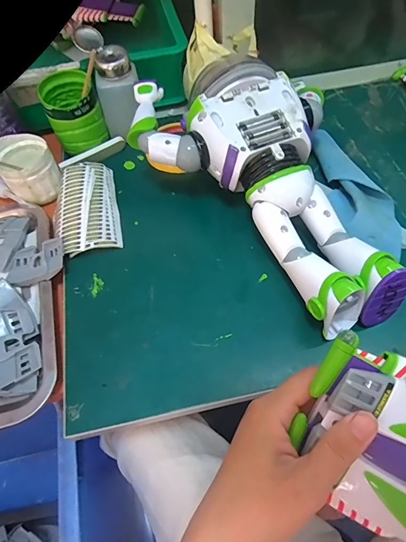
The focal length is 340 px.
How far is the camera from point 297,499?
0.174 meters

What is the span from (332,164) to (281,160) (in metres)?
0.105

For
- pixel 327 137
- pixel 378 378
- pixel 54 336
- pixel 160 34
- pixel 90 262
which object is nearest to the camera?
pixel 378 378

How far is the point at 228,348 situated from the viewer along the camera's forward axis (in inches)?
12.42

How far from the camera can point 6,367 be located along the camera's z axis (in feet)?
1.037

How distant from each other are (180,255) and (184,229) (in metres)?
0.037

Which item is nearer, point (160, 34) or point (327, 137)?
point (327, 137)

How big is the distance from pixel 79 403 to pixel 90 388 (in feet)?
0.047

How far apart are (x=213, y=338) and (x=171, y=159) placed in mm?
185

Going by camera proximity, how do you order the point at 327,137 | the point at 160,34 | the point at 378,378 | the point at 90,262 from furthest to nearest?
1. the point at 160,34
2. the point at 327,137
3. the point at 90,262
4. the point at 378,378

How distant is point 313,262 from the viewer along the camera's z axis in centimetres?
31.1

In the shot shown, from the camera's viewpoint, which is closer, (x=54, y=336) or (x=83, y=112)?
(x=54, y=336)

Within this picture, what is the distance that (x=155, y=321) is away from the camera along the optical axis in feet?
1.093

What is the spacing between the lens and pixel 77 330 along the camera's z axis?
1.092ft

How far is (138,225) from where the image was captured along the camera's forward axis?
394 mm

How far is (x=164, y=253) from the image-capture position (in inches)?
14.69

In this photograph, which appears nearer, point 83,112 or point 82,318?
point 82,318

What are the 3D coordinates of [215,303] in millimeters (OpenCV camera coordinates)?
(12, 32, 341)

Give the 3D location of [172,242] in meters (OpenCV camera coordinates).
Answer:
(-0.034, -0.031, 0.381)

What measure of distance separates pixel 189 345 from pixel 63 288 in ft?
0.477

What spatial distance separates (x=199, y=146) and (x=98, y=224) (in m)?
0.136

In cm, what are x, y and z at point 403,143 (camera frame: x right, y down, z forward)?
(26.1, -16.6, 44.9)

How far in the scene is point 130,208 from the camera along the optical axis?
40.9cm
